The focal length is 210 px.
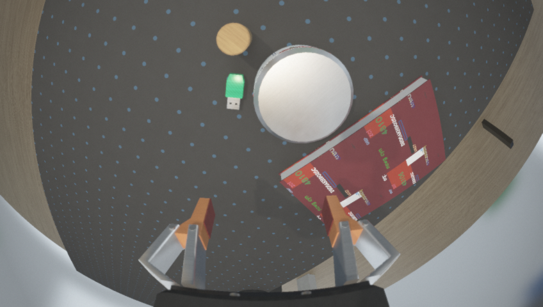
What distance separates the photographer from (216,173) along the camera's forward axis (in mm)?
240

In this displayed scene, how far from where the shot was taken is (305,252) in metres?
0.35

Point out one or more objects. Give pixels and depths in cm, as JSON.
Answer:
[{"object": "USB stick", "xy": [234, 90], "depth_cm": 18.0}, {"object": "can", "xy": [302, 94], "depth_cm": 15.8}, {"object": "book", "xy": [372, 155], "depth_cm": 21.9}, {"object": "cylinder", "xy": [234, 38], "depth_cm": 12.7}]

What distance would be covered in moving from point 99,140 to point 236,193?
19.8cm

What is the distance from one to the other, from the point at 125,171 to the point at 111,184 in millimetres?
49

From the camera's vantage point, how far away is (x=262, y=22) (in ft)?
0.51

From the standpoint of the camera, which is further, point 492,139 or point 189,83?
point 492,139

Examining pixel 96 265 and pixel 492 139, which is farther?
pixel 492 139

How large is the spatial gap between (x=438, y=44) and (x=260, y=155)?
0.25m

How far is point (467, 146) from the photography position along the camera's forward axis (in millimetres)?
1366

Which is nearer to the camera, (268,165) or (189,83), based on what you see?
(189,83)

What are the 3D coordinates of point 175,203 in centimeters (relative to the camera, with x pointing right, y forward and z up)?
(-13.5, 26.5, -7.0)

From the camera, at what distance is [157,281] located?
0.44m

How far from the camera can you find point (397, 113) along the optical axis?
191 millimetres

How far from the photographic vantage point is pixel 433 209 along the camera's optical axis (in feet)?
6.00

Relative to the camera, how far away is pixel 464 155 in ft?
4.66

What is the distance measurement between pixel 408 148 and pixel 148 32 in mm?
310

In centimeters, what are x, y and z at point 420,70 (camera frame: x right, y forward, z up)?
(16.7, 17.9, 9.3)
